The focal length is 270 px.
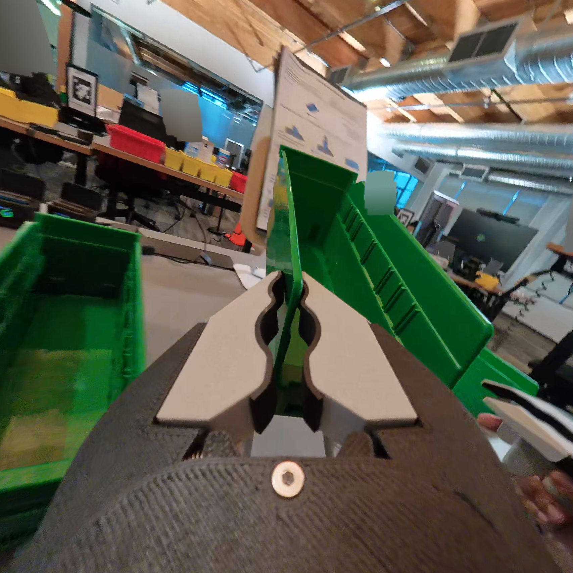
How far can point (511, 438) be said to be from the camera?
0.934ft

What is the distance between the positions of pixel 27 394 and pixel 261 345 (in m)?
0.286

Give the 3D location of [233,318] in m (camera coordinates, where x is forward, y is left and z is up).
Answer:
(0.096, 0.019, -0.012)

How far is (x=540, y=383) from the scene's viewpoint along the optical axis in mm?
1500

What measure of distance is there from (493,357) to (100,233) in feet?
2.448

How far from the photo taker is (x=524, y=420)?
0.769 feet

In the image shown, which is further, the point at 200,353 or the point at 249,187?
the point at 249,187

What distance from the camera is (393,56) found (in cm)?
433.7

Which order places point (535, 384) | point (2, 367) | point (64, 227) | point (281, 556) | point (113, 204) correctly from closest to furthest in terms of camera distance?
point (281, 556)
point (2, 367)
point (64, 227)
point (535, 384)
point (113, 204)

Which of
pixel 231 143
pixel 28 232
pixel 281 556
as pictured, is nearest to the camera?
pixel 281 556

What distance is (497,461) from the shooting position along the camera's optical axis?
0.055m

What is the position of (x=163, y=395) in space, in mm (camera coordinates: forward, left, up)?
(69, 31, -28)

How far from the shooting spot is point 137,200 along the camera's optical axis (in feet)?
11.381

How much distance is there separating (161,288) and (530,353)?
212.95 inches

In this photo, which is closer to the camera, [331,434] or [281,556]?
[281,556]

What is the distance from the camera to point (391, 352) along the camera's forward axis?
0.266ft

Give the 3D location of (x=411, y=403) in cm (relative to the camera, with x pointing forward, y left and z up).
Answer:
(6.6, -3.1, -3.0)

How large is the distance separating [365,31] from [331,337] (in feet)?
18.236

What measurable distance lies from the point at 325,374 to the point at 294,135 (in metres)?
0.659

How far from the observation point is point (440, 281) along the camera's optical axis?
0.179 m

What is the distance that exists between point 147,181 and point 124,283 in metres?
1.761

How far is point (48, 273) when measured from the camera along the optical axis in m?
0.348

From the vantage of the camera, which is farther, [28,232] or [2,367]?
[28,232]
